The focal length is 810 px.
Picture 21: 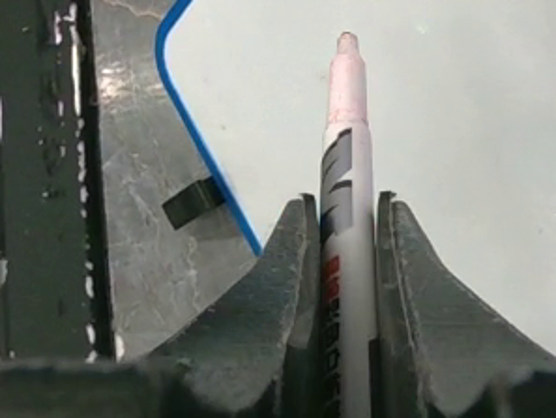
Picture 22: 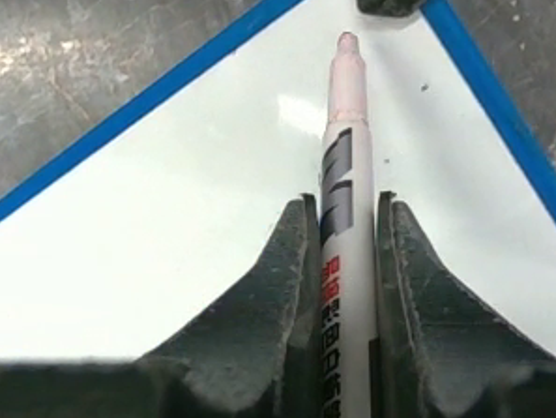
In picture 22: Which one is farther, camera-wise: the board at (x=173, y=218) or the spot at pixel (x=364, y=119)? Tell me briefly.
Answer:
It would be the board at (x=173, y=218).
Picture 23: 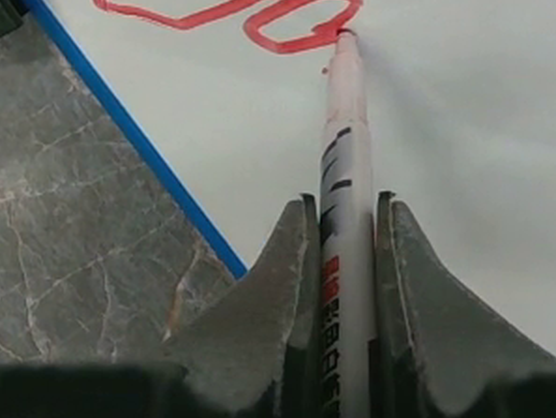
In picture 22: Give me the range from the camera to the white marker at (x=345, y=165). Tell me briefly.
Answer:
It's about 0.152m away.
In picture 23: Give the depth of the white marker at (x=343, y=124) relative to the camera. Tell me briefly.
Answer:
It's roughly 0.157m from the lens.
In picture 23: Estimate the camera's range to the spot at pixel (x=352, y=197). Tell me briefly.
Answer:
Maybe 0.142m.
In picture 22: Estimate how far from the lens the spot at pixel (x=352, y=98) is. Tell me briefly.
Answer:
I'd say 0.164m.
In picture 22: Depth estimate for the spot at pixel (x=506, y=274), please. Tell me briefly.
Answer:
It's roughly 0.202m from the lens.
